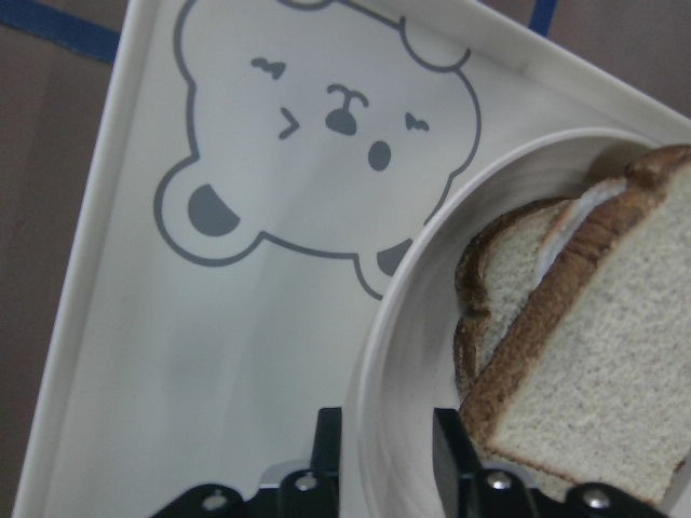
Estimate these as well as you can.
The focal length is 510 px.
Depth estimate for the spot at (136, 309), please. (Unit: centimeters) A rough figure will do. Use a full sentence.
The spot at (136, 309) is at a depth of 17 cm.
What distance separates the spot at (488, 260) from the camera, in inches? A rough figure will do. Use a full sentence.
The spot at (488, 260) lies at roughly 7 in from the camera.
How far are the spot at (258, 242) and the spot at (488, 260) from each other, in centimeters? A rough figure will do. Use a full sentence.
The spot at (488, 260) lies at a distance from the spot at (258, 242) of about 8 cm.
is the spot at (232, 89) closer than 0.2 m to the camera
Yes.
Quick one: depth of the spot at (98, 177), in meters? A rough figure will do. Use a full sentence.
The camera sees the spot at (98, 177) at a depth of 0.16 m.
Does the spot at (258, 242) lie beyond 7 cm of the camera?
Yes.
